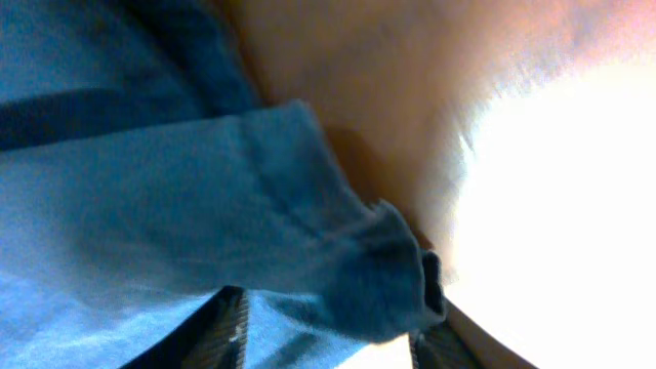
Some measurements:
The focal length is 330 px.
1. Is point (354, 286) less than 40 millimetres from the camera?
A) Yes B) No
B
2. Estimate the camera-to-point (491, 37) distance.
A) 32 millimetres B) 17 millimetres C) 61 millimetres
C
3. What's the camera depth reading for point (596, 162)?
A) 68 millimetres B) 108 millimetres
A
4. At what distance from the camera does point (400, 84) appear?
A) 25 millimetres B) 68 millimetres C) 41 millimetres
B
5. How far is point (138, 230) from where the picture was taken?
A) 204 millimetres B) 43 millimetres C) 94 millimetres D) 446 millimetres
C
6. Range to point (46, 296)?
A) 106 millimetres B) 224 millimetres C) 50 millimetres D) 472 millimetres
A
